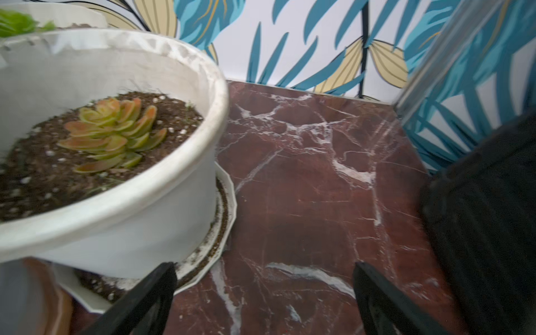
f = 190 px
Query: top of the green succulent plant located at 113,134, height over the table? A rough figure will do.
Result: Around 121 mm.
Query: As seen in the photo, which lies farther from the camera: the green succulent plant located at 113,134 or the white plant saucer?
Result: The white plant saucer.
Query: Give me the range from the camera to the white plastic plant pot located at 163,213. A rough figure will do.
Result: Around 108 mm.
